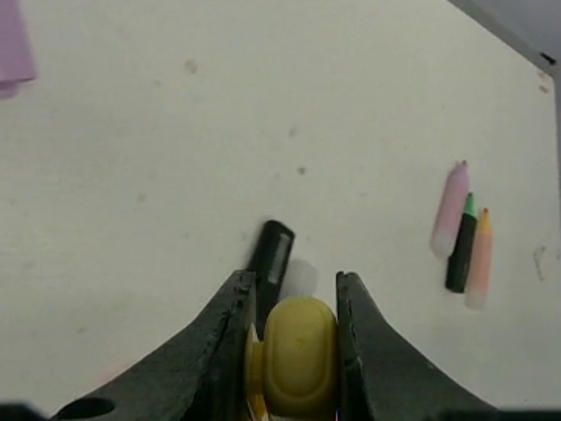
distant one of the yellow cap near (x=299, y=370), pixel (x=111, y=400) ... The yellow cap near (x=299, y=370)
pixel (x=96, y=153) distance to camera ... 30.5 cm
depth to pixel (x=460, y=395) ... 8.0 cm
